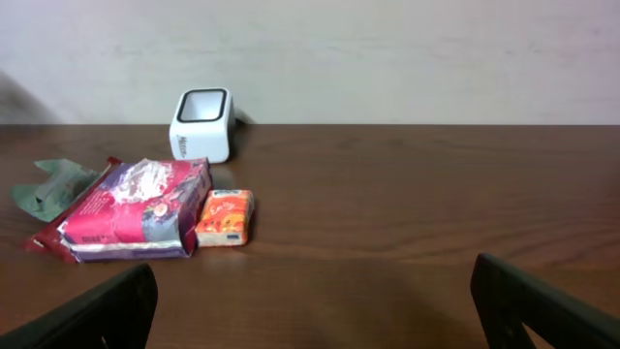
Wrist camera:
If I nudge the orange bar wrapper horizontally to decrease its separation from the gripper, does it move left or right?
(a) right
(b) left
a
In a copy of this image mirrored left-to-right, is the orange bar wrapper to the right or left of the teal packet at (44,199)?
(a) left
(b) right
a
